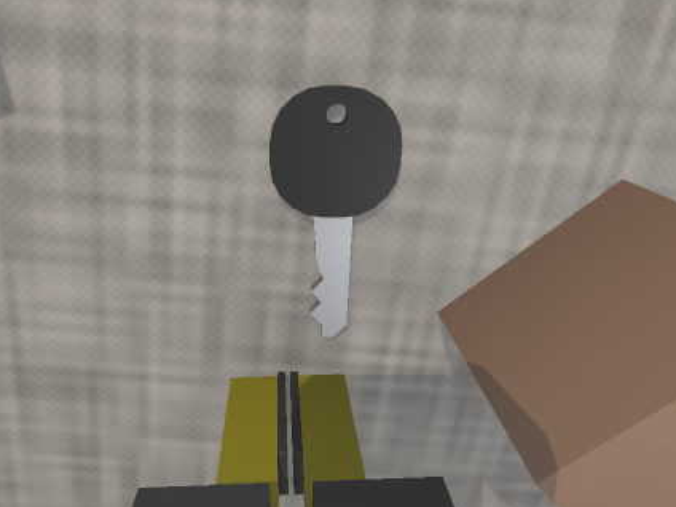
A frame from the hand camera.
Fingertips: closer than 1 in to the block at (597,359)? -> No.
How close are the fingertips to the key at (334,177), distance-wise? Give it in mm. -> The fingertips are 51 mm from the key at (334,177).
